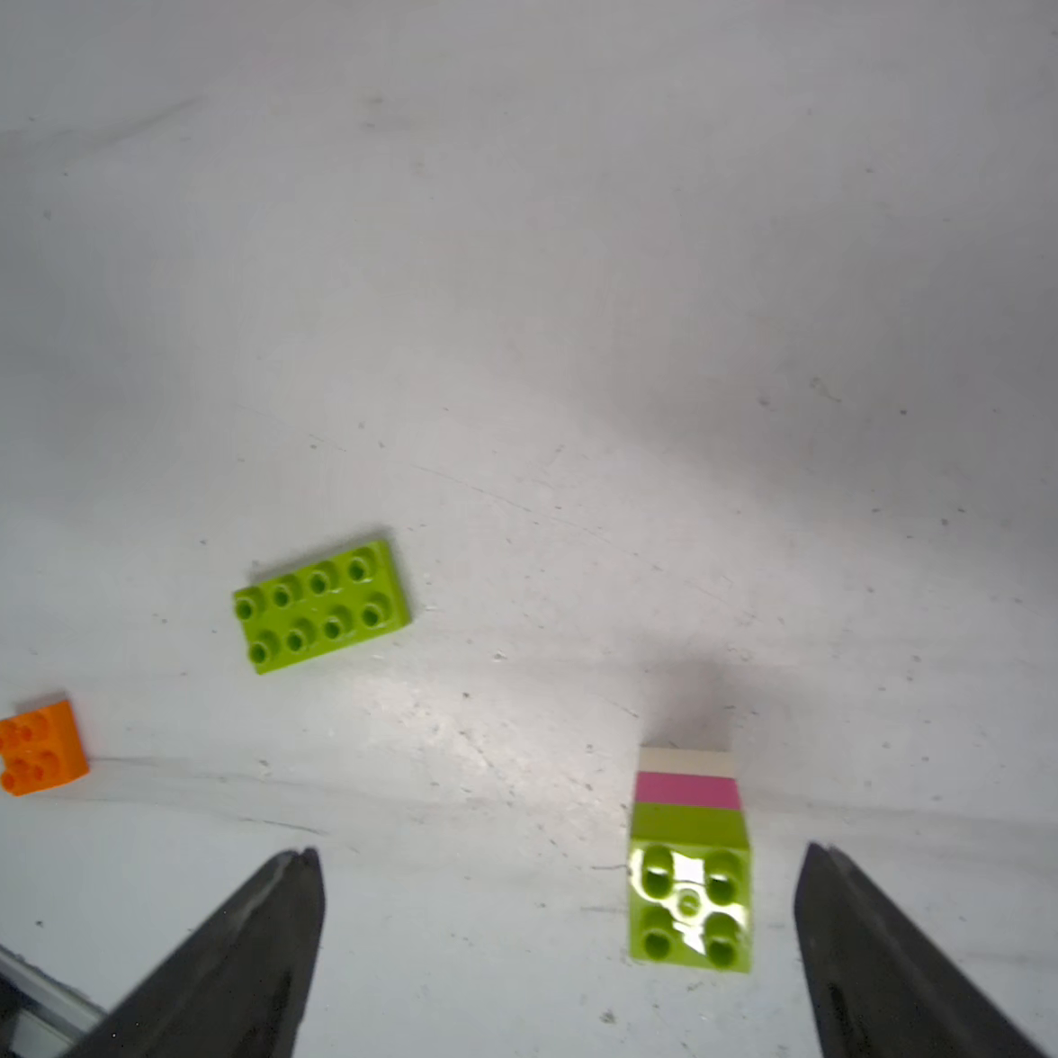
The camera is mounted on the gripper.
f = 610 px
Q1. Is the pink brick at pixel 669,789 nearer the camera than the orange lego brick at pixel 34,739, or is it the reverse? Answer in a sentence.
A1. It looks like the pink brick is nearer.

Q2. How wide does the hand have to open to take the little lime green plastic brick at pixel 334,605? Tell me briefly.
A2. 30 mm or so.

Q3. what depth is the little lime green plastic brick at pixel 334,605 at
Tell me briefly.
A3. Around 222 mm.

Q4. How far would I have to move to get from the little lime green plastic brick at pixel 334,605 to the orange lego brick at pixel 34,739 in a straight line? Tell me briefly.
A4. Looks like 147 mm.

